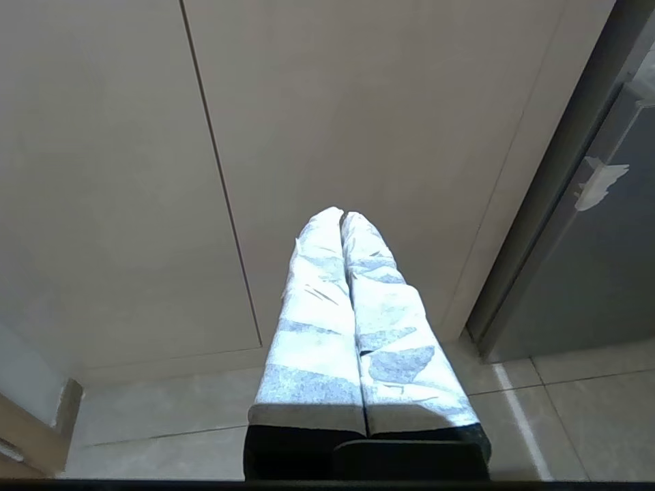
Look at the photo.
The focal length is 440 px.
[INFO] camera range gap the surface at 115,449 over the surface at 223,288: 176 mm
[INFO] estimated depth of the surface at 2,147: 602 mm
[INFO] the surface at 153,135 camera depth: 622 mm
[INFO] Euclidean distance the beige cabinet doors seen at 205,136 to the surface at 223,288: 386 mm
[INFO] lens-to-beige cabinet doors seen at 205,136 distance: 636 mm
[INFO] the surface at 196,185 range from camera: 704 mm
